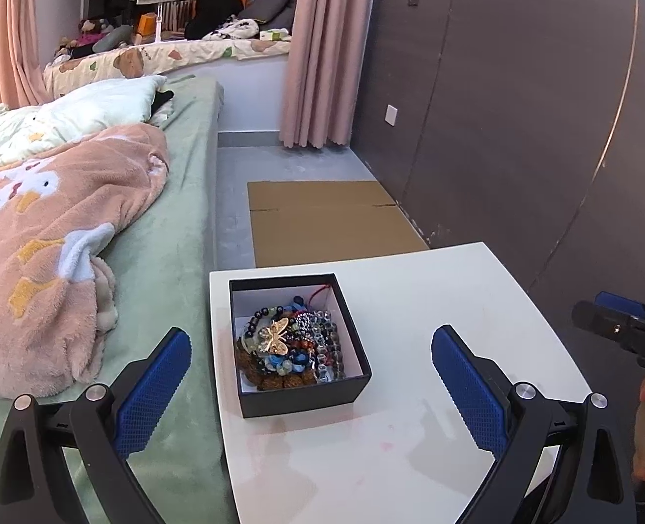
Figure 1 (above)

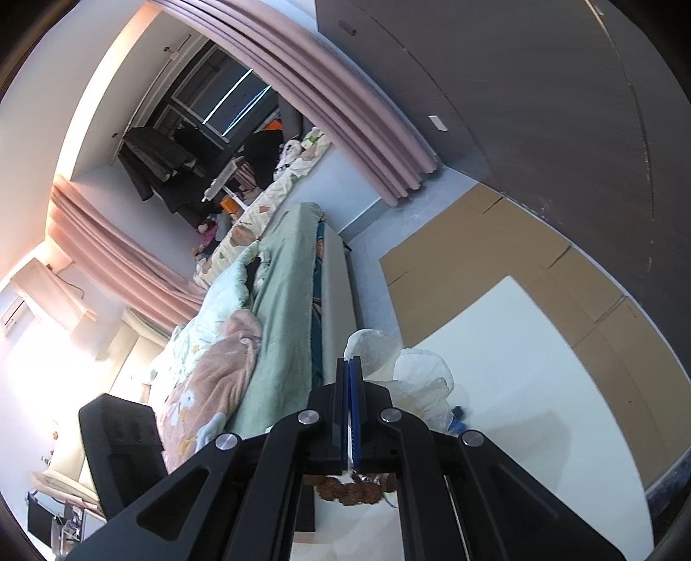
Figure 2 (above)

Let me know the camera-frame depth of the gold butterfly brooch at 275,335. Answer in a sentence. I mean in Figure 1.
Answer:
The z-distance from the camera to the gold butterfly brooch at 275,335 is 27.3cm.
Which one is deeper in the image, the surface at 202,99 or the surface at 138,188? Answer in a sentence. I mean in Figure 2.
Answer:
Comparing how far the surface at 138,188 and the surface at 202,99 are from the camera, the farther is the surface at 202,99.
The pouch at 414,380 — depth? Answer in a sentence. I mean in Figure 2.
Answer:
From where the picture was taken, the pouch at 414,380 is about 13.2cm away.
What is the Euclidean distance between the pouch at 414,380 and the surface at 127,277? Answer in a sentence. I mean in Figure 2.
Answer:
The distance from the pouch at 414,380 to the surface at 127,277 is 254.1cm.
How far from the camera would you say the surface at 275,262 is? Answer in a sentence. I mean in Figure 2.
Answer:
The distance from the camera to the surface at 275,262 is 106.8cm.
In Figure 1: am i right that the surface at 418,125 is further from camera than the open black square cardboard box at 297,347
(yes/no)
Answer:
Yes.
